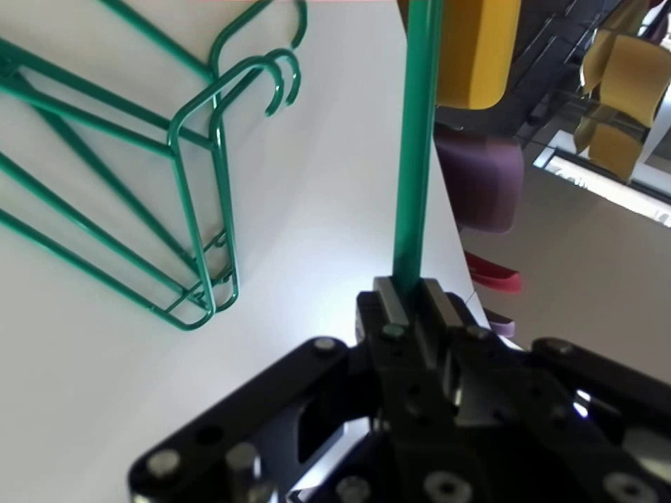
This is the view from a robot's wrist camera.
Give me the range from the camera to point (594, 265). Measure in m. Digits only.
3.48

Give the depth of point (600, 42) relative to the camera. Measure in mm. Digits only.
2387

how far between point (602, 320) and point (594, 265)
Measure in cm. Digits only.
39

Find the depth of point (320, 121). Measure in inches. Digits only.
21

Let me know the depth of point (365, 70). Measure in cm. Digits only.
54

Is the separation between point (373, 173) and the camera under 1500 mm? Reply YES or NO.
YES.

